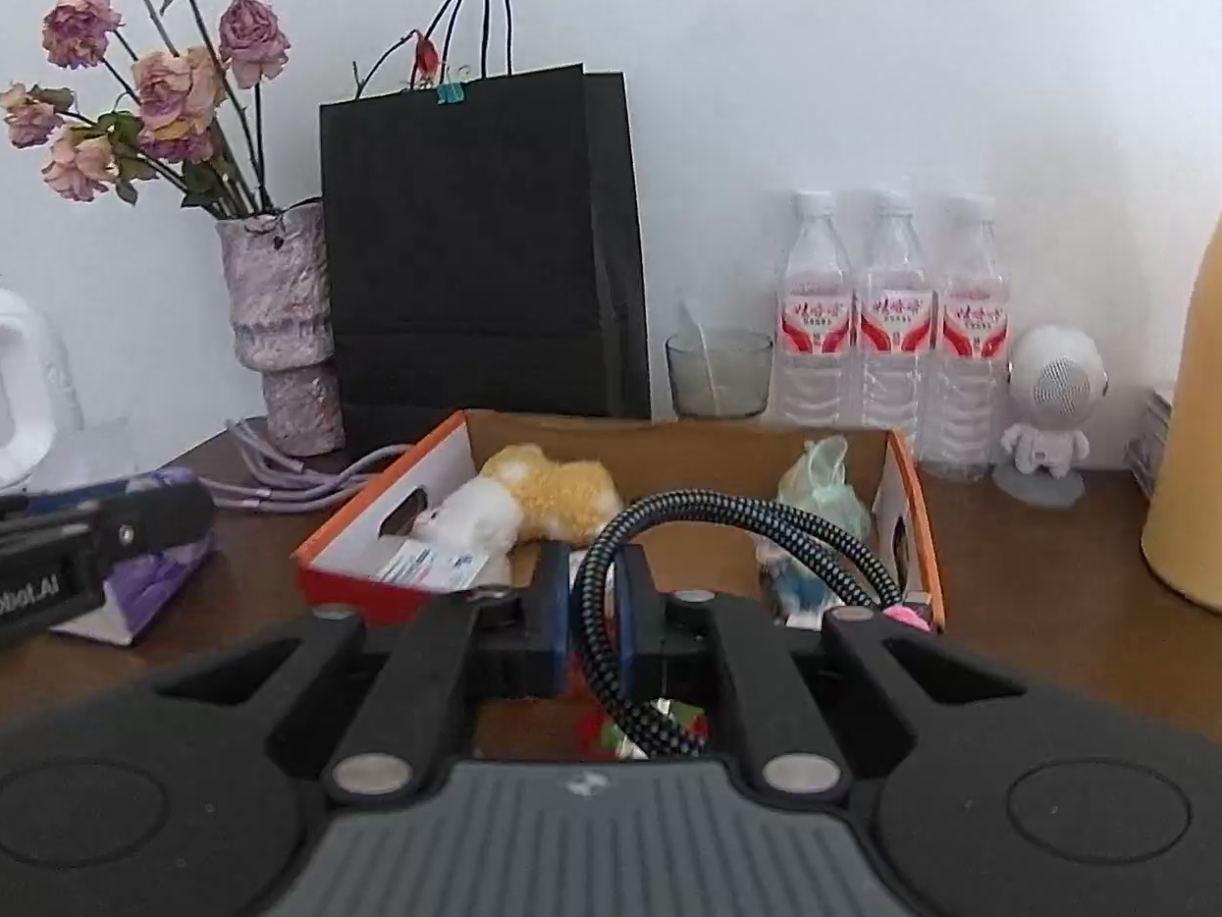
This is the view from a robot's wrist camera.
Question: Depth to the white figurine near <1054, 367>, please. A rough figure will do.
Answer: 18 inches

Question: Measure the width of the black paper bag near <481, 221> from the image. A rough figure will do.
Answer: 10 inches

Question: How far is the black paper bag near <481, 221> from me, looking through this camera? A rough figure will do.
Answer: 21 inches

